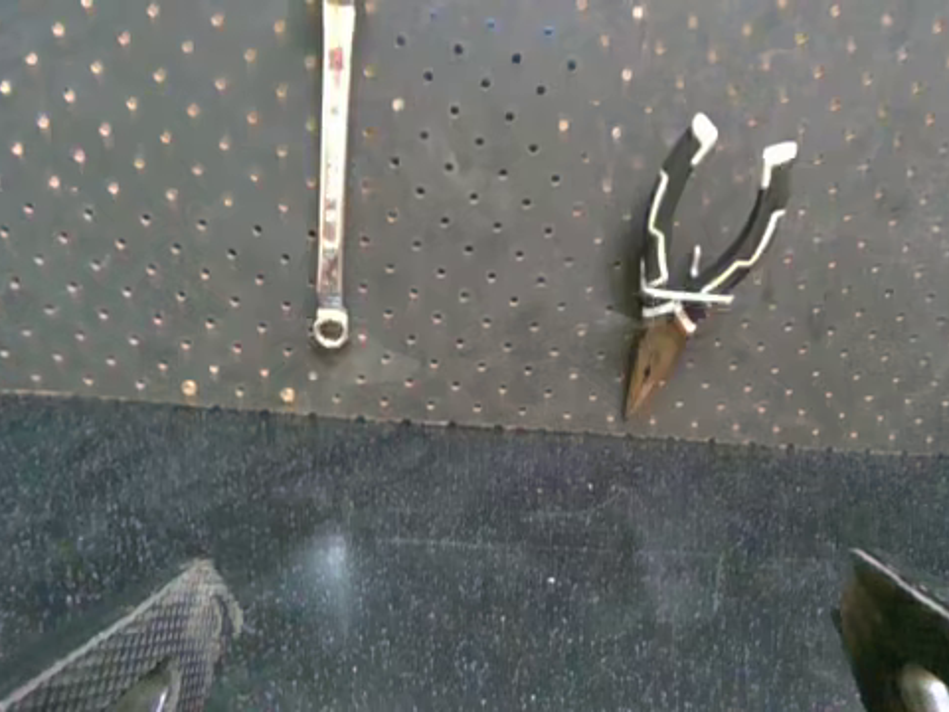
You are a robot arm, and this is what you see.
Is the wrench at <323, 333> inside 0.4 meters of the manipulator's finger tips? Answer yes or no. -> Yes.
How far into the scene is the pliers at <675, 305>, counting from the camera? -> About 0.313 meters.
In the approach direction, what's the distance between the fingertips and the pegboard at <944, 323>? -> About 0.278 meters.
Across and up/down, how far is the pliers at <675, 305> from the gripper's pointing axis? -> Right by 0.064 meters and down by 0.043 meters.
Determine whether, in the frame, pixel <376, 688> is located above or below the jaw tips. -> Below.
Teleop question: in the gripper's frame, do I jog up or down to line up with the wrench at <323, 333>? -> Down.
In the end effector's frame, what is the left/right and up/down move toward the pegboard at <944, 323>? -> Right by 0.227 meters and down by 0.070 meters.
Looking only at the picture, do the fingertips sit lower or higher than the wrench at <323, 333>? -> Lower.
